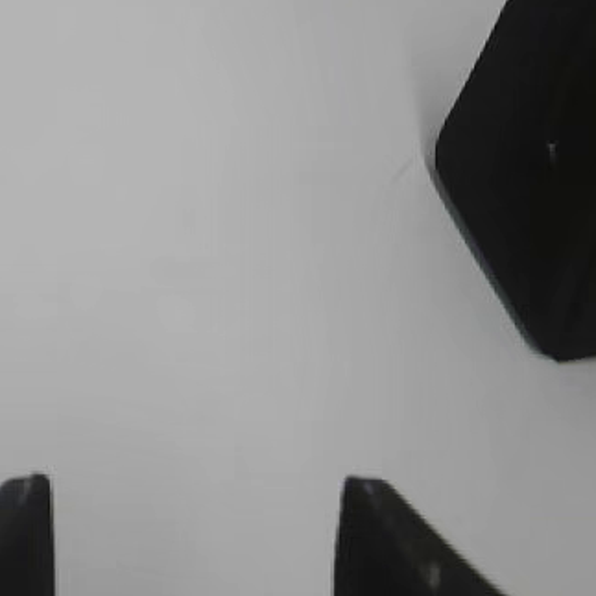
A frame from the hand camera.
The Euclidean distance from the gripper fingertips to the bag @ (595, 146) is 337 mm.
